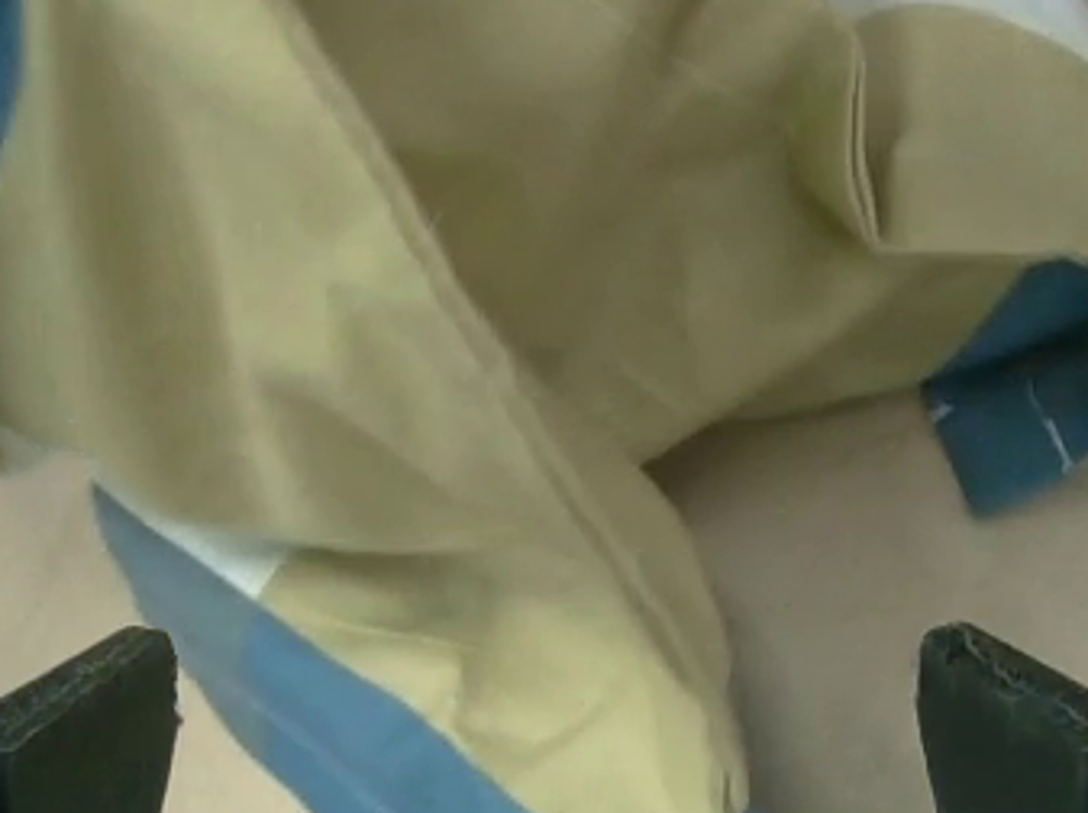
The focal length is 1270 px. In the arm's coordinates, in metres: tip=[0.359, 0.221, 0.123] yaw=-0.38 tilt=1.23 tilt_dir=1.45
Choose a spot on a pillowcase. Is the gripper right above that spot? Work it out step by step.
Pillowcase: at (566, 792)
Where the gripper would land: (884, 718)
Offset right in the picture: about -0.057 m
Offset up in the picture: about -0.012 m
Picture right, in the arm's axes = (cos(yaw), sin(yaw)) = (cos(-0.38), sin(-0.38)) = (0.929, -0.371)
Picture up, in the arm's axes = (-sin(yaw), cos(yaw)) = (0.371, 0.929)
Move = offset right * picture right + offset up * picture up = -0.057 * (0.929, -0.371) + (-0.012) * (0.371, 0.929) = (-0.057, 0.010) m
Target = tip + move = (0.359, 0.221) + (-0.057, 0.010) = (0.302, 0.231) m
Distance to move = sqrt((-0.057)^2 + 0.010^2) = 0.058 m
Lined up (within 0.02 m)? 0.058 >= 0.02, so no
